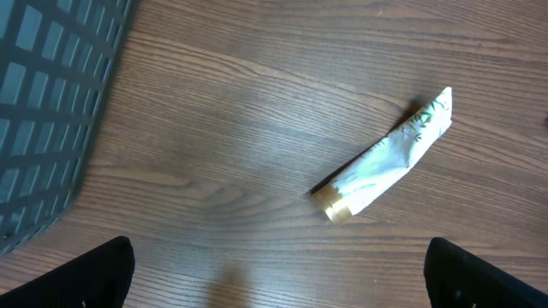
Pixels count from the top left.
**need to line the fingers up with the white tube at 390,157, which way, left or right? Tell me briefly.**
For the white tube at 390,157, it's right.

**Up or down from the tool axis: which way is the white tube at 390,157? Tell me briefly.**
The gripper should go down.

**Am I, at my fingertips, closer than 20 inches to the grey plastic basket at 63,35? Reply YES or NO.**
YES

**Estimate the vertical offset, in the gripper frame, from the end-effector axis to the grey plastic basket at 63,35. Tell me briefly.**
You'd move 2.4 inches up.

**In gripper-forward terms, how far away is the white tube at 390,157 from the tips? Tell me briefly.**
The white tube at 390,157 is 9.3 inches ahead.

